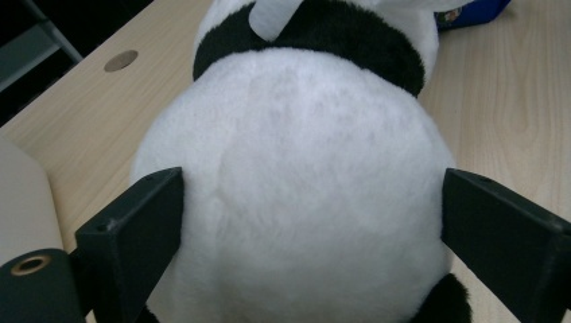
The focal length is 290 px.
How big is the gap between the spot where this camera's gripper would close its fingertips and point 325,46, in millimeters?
55

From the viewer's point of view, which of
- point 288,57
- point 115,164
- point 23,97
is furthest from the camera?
point 23,97

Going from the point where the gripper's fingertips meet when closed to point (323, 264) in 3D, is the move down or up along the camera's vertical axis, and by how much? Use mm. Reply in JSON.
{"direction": "down", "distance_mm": 20}

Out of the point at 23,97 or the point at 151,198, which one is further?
the point at 23,97

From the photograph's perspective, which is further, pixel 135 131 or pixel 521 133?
pixel 135 131

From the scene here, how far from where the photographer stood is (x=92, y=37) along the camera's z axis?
75.80 inches

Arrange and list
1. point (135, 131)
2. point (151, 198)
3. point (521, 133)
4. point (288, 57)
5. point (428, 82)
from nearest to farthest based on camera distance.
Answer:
1. point (151, 198)
2. point (288, 57)
3. point (521, 133)
4. point (428, 82)
5. point (135, 131)

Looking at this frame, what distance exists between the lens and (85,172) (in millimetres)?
269

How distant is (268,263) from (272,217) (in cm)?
1.2

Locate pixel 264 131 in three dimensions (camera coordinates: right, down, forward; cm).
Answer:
(-0.6, -0.9, 8.5)

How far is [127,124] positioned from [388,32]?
0.274 m

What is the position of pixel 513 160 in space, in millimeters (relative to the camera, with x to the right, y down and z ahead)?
(142, 0, 181)

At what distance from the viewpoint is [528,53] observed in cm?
23.3

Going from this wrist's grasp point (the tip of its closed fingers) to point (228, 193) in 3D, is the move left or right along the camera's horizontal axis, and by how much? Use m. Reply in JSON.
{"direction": "left", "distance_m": 0.025}

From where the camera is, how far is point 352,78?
0.104m

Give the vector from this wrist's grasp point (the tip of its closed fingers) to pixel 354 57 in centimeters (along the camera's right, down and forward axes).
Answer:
(1.9, -5.1, 0.7)

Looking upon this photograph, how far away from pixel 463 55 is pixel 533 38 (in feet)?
0.183

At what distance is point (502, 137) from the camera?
7.57 inches

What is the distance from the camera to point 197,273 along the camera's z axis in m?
0.083

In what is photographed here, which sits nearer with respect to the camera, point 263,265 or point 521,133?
point 263,265

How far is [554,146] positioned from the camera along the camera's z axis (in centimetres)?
18.0

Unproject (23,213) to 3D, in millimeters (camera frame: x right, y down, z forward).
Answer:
(-175, 35, 193)

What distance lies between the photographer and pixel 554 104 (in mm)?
199

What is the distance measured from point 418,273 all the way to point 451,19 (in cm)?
26.4

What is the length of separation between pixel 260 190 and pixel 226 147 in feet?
0.055

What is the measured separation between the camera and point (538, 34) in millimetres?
244

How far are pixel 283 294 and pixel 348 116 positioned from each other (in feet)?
0.187
